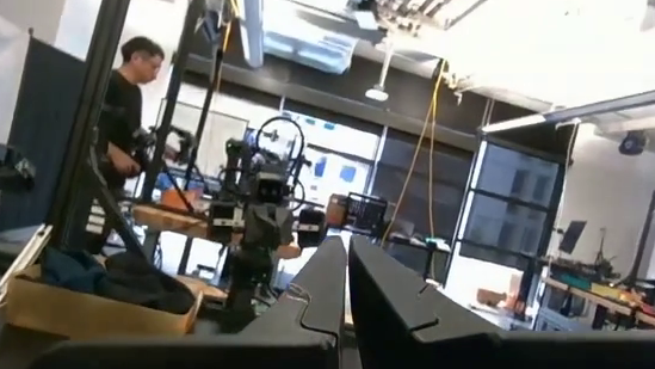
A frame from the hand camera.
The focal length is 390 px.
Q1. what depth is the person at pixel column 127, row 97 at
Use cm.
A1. Estimated at 197.6 centimetres.

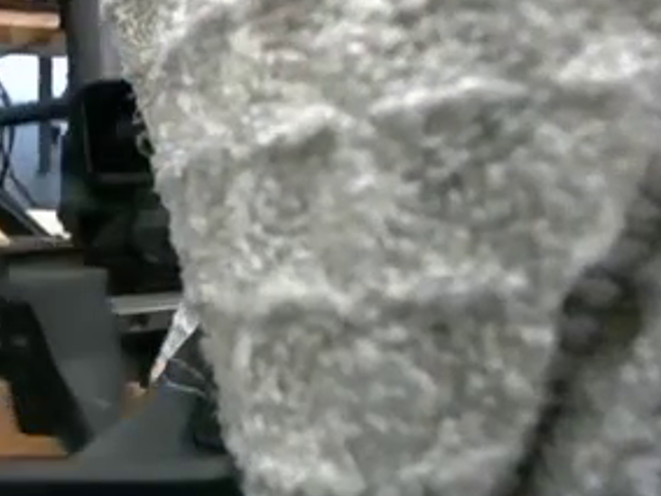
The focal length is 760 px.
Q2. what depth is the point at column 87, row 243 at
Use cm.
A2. Estimated at 21.1 centimetres.

